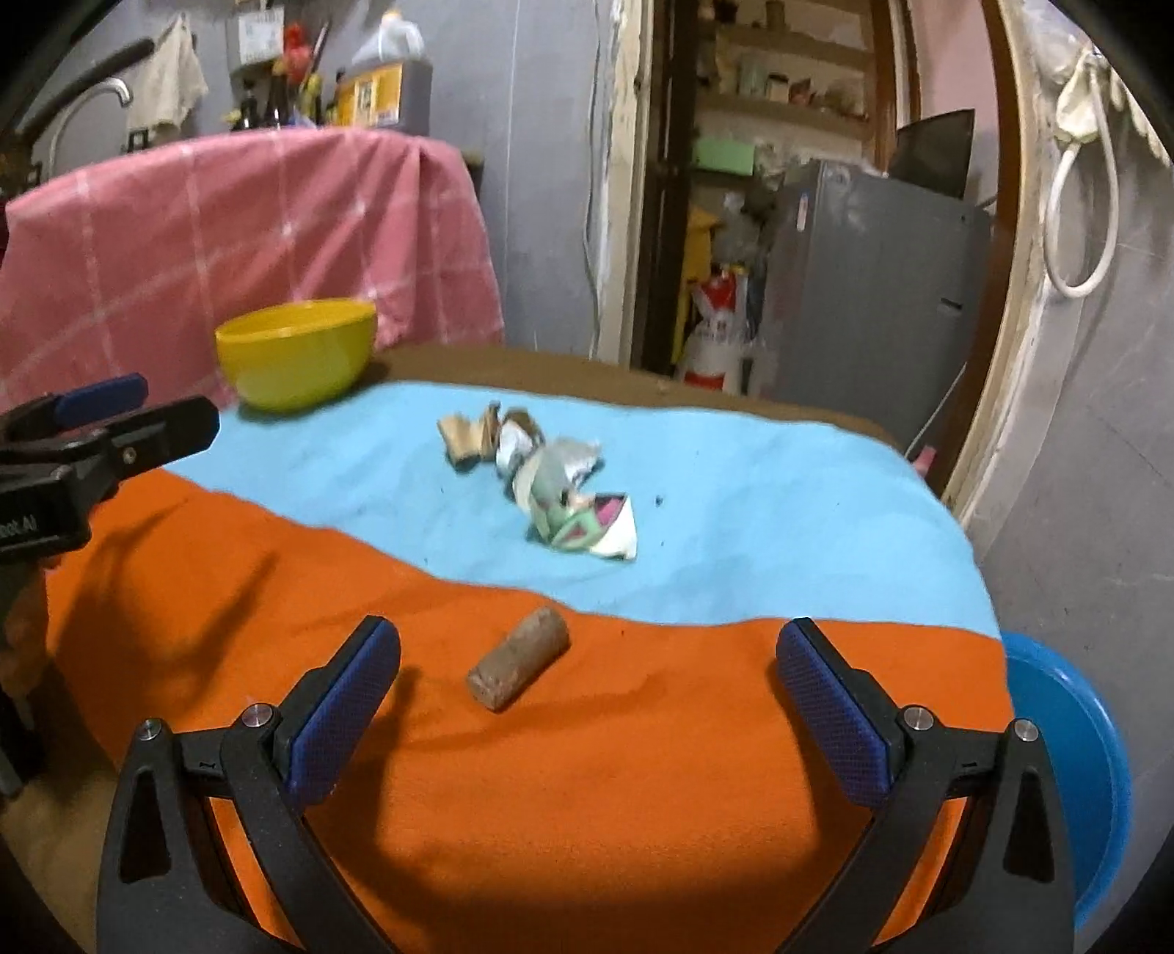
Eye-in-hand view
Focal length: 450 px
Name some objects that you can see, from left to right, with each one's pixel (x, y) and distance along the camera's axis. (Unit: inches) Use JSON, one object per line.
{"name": "yellow bowl", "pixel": [294, 357], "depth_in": 9.9}
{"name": "brown cork", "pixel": [461, 437], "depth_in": 9.2}
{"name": "brown cork", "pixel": [500, 676], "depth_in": 4.7}
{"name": "crumpled plastic wrapper", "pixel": [545, 478], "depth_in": 7.6}
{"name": "green box", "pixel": [729, 155], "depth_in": 51.0}
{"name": "gray refrigerator", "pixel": [874, 286], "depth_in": 31.6}

